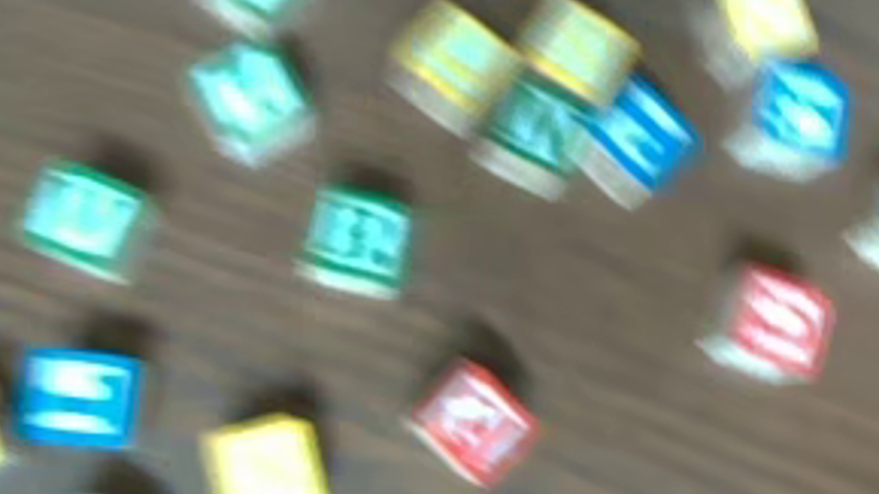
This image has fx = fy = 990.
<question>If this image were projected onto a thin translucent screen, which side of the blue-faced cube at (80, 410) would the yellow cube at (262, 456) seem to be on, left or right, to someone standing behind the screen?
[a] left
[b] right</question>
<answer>[a] left</answer>
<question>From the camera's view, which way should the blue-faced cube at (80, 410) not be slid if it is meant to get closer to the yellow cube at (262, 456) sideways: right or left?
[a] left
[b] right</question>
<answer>[a] left</answer>
